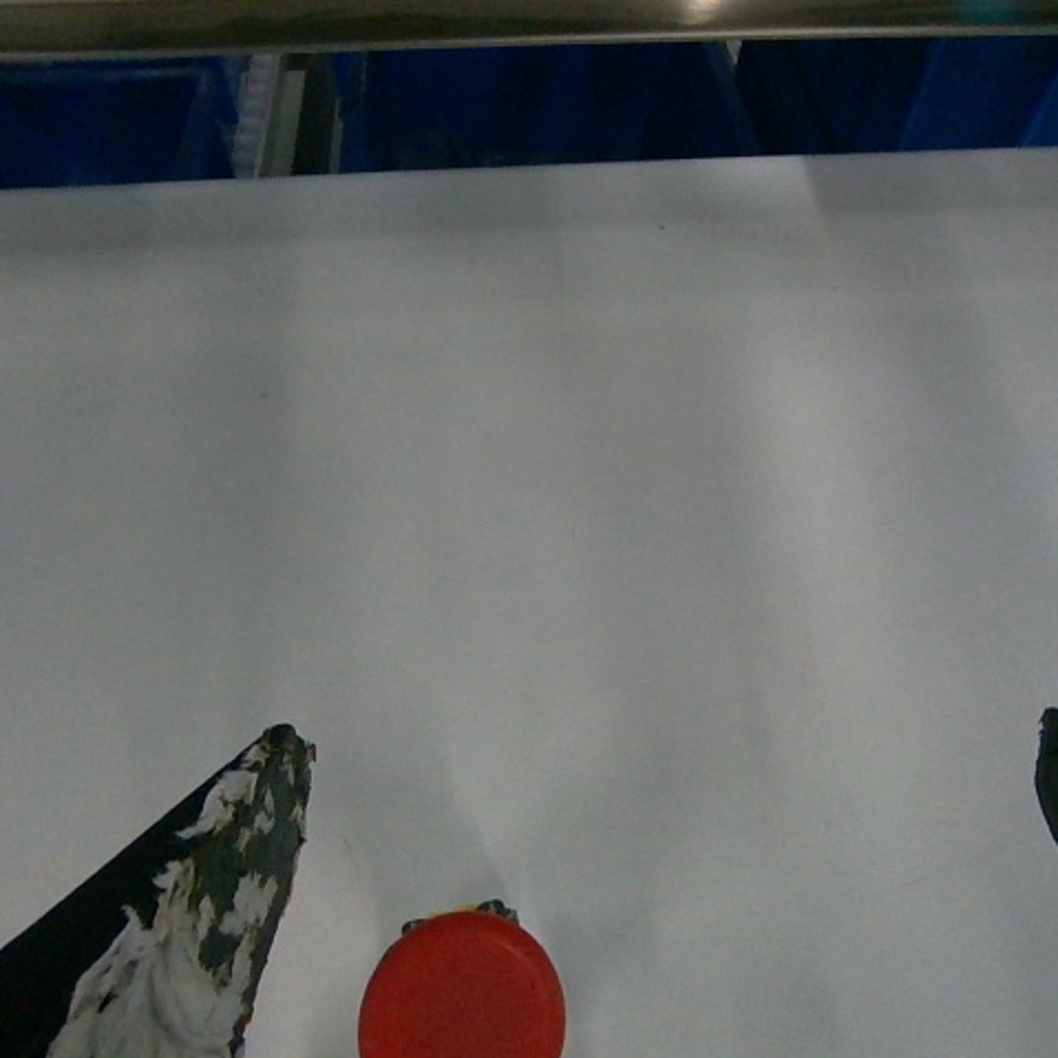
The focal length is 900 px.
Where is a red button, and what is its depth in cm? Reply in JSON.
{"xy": [462, 995], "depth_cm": 15.7}
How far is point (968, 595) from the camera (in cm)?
28.1
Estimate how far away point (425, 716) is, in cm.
25.3
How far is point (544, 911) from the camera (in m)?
0.234
